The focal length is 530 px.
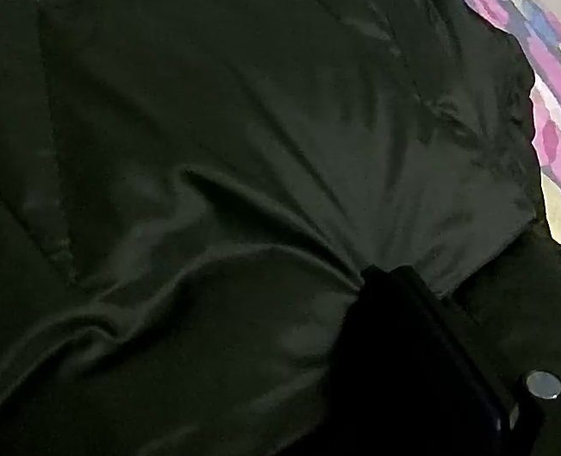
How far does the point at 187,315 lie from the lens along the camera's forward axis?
0.301 feet

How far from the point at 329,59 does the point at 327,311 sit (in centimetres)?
5.5

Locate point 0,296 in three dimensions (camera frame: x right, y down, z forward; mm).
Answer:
(-48, 14, 83)

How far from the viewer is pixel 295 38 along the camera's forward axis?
0.372 feet

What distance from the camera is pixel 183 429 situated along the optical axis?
8.6 cm

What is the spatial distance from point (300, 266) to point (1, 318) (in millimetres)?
56

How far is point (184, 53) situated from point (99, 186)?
3.2 cm

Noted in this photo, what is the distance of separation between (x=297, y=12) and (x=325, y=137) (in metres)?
0.033

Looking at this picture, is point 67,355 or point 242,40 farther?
point 242,40

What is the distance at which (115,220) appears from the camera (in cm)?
8.7

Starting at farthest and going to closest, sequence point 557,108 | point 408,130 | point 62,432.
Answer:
point 557,108 > point 408,130 > point 62,432

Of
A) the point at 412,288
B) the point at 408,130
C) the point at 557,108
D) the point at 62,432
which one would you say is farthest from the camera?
the point at 557,108

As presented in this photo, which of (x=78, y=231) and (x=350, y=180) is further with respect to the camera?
(x=350, y=180)

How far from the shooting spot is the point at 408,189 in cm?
12.4

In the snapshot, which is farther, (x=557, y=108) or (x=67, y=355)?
(x=557, y=108)

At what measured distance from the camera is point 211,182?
0.307ft

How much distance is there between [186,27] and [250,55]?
0.57 inches

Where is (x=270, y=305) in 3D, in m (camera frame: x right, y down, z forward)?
(-0.002, 0.014, 0.099)

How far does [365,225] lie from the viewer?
115mm

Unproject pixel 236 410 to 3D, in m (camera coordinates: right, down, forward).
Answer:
(-0.007, 0.033, 0.091)

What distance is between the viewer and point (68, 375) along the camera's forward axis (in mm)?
84

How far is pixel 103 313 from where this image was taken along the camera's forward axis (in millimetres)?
85
